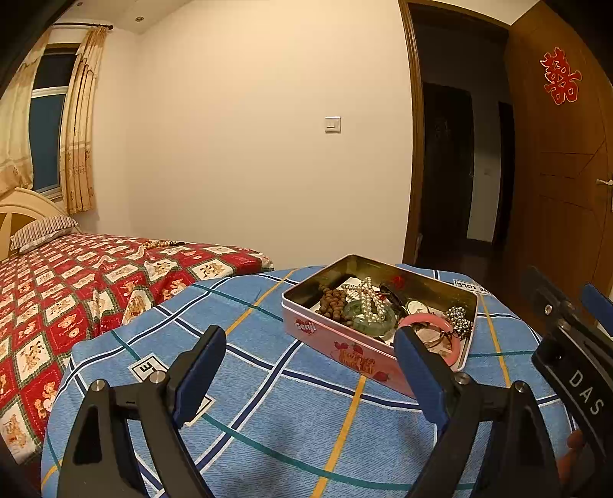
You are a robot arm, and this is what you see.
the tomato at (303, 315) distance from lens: Not in frame
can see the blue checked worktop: Yes
